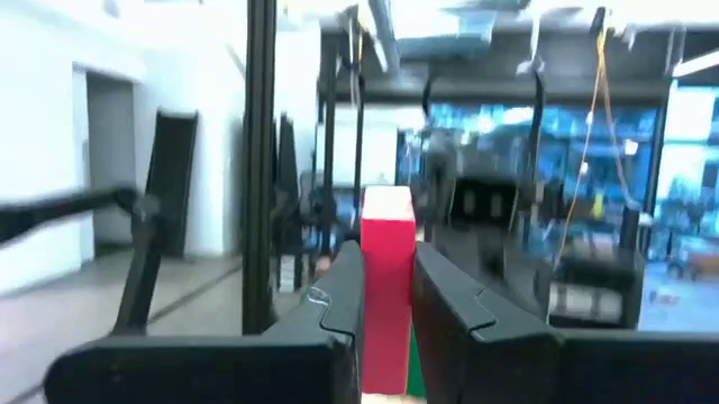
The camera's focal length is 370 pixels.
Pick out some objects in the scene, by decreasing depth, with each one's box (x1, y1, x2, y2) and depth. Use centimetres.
black panel: [146, 111, 199, 257], 415.6 cm
black panel: [276, 114, 303, 254], 192.5 cm
black metal frame: [242, 0, 277, 334], 59.4 cm

